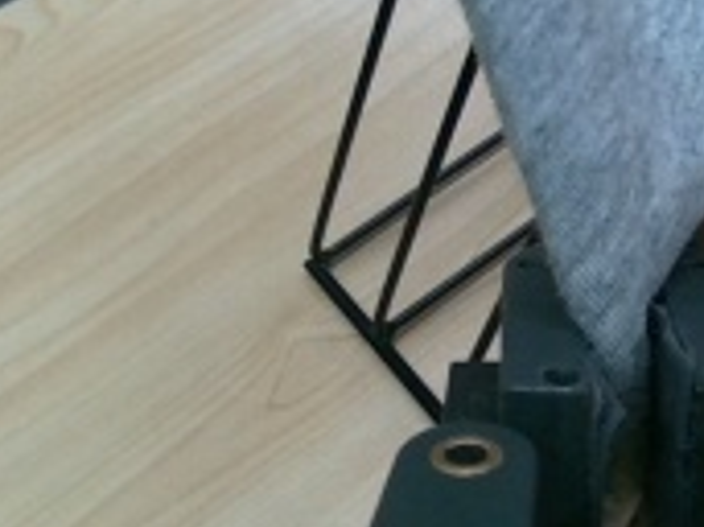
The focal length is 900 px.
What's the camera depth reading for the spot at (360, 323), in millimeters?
roughly 247 mm

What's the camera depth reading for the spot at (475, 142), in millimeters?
roughly 273 mm

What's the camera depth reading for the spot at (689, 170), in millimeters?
roughly 79 mm

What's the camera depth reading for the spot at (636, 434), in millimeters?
roughly 84 mm

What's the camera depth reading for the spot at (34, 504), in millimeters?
roughly 240 mm

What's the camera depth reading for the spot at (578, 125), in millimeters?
roughly 73 mm

